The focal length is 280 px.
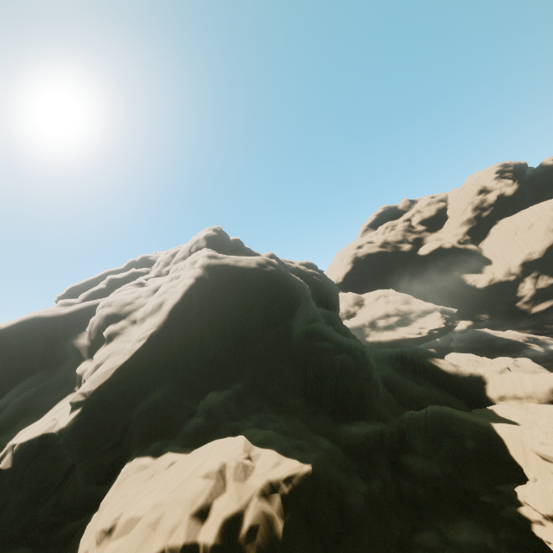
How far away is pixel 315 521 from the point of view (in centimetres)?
1041

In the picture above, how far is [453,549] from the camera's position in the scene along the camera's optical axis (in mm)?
11664

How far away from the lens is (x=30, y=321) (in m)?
27.2

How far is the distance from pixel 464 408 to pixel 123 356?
30949mm

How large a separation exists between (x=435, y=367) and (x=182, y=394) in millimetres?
28193

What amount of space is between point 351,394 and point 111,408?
15.9m

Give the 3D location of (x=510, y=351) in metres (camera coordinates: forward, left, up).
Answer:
(60.81, -51.41, -16.44)

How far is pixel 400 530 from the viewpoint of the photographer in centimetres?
1320

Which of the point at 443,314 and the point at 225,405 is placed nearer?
the point at 225,405

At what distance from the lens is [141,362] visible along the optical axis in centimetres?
1902

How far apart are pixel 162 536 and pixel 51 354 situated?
24.6 m

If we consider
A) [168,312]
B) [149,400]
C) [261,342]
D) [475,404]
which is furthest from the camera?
[475,404]

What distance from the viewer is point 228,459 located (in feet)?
37.3

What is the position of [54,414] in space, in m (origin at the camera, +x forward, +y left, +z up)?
(17.89, 14.34, -8.92)

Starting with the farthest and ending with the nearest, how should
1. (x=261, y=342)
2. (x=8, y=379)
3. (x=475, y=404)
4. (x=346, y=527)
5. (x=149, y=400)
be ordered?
(x=475, y=404), (x=8, y=379), (x=261, y=342), (x=149, y=400), (x=346, y=527)

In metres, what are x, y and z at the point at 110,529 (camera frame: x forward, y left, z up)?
(9.85, 5.93, -9.00)

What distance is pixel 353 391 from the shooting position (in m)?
20.7

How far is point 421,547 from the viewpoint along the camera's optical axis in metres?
12.5

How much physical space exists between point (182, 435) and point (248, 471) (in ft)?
18.5

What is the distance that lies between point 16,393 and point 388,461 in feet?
93.1

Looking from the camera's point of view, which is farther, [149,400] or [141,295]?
[141,295]

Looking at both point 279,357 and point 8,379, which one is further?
point 8,379

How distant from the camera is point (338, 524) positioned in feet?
37.2
